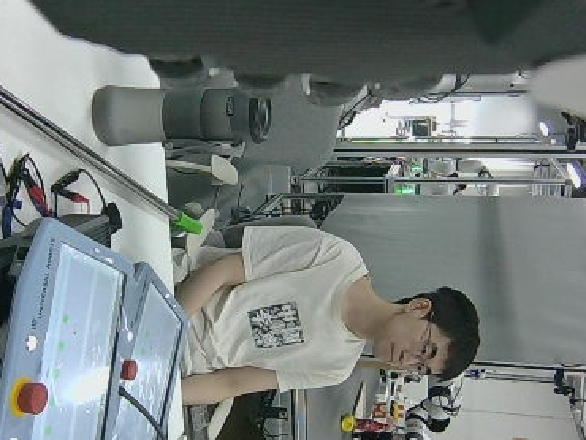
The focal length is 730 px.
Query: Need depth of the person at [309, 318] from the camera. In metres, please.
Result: The depth of the person at [309, 318] is 1.628m.
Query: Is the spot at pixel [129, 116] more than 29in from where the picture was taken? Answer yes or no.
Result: Yes.
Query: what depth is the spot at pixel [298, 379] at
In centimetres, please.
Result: From the lens, the spot at pixel [298, 379] is about 168.0cm away.
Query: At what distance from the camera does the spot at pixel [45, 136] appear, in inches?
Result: From where the picture was taken, the spot at pixel [45, 136] is about 34.7in away.
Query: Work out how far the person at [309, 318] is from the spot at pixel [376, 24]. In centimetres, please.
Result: The person at [309, 318] and the spot at pixel [376, 24] sit about 155.1cm from each other.
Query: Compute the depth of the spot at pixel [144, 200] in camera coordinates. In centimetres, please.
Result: Measured from the camera, the spot at pixel [144, 200] is 113.5cm away.
